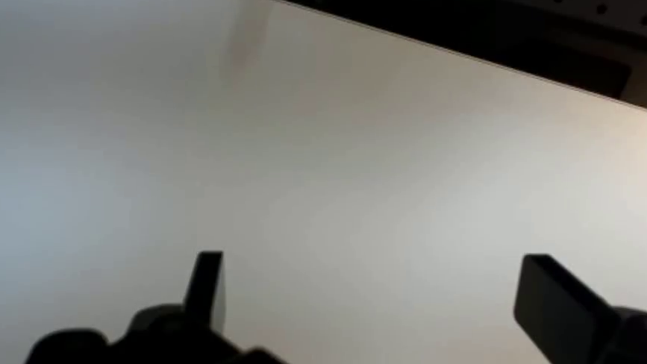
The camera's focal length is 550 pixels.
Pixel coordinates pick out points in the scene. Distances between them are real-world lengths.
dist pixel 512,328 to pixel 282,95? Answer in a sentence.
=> A string stretched from pixel 512,328 to pixel 282,95 would measure 0.272 meters.
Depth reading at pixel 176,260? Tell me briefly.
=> From the lens, pixel 176,260 is about 0.487 meters away.
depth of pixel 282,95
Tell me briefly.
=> The image puts pixel 282,95 at a depth of 0.456 meters.
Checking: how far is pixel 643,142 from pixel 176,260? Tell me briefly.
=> Straight-line distance, pixel 643,142 to pixel 176,260: 0.389 meters.
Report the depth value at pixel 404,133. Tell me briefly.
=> The distance from the camera to pixel 404,133 is 0.453 meters.
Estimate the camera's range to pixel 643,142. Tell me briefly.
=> Measured from the camera, pixel 643,142 is 0.438 meters away.
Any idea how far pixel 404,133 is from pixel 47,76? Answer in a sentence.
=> The real-world distance between pixel 404,133 and pixel 47,76 is approximately 0.316 meters.
